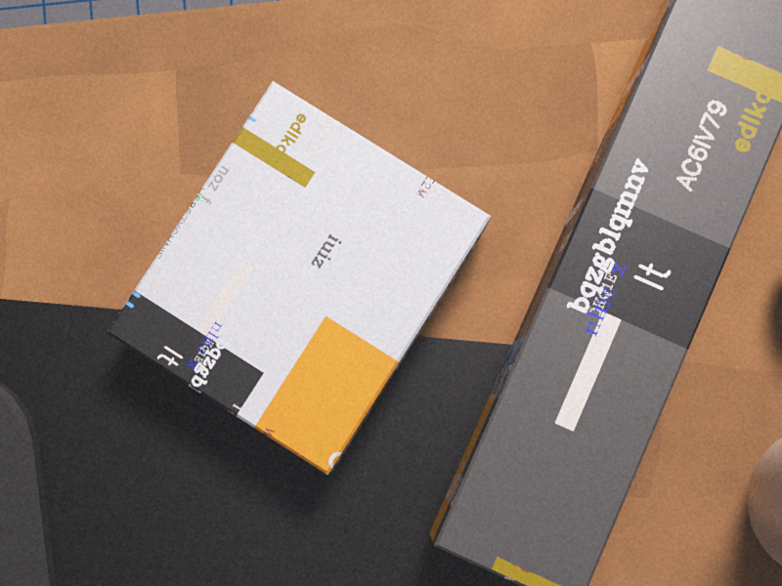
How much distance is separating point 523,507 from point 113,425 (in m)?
0.13

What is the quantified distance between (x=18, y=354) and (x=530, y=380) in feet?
0.52

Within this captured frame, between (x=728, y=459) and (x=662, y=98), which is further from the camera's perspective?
(x=728, y=459)

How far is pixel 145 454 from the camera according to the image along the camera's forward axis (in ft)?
1.14

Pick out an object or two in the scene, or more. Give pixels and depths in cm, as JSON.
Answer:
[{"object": "box", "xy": [300, 277], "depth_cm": 32.6}]

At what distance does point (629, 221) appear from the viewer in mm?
316

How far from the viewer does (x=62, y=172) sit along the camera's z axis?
0.36 meters

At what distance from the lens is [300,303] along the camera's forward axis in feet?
1.07

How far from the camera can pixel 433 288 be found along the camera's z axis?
32.6cm

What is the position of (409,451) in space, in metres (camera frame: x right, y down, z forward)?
(0.006, 0.048, 0.348)

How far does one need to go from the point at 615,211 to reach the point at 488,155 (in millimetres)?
57

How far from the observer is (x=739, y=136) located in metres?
0.32

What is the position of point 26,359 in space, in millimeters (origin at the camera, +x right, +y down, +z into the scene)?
(-112, 21, 351)

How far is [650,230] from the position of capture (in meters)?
0.32

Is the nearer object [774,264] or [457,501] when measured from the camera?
[457,501]

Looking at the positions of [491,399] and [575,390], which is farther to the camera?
[491,399]

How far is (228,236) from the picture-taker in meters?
0.33

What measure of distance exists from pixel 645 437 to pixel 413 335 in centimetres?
7.0
